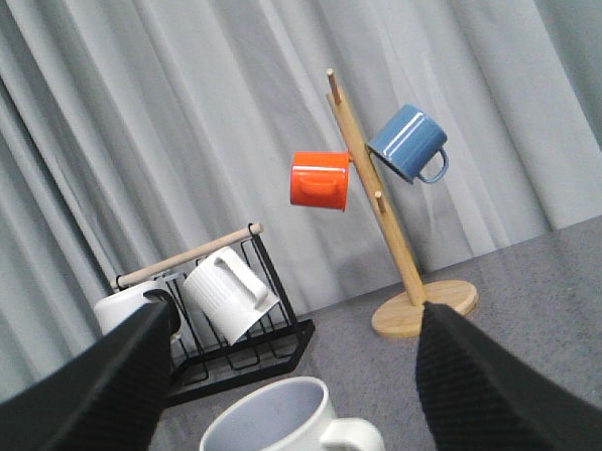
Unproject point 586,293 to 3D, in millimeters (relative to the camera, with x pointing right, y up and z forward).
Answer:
(284, -68, 505)

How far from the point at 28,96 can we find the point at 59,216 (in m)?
0.21

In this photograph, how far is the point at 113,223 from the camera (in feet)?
2.91

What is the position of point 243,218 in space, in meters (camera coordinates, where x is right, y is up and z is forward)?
(-0.095, 0.011, 0.816)

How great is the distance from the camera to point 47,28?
0.82m

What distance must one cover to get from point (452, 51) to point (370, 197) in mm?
286

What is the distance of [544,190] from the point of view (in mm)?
709

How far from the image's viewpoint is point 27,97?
0.85m

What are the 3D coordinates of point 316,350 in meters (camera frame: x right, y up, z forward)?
(0.020, -0.163, 0.647)

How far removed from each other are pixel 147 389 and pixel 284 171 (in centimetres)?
71.8

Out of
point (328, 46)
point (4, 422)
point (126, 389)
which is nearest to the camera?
point (4, 422)

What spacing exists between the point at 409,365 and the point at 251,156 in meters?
0.45

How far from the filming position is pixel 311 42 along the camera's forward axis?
29.74 inches

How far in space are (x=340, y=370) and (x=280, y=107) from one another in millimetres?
421

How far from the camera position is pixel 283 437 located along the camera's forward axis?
329 mm

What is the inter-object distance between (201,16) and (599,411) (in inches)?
31.99

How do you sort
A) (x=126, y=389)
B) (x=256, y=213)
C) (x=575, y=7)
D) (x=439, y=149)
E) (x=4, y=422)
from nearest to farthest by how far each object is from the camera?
(x=4, y=422)
(x=126, y=389)
(x=439, y=149)
(x=575, y=7)
(x=256, y=213)

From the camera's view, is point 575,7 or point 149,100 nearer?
point 575,7

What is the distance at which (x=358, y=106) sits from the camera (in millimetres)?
759

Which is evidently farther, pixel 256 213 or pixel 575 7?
pixel 256 213

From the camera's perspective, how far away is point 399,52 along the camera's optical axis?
71.2 cm

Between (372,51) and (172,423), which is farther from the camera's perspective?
(372,51)

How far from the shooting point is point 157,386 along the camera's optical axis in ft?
0.34
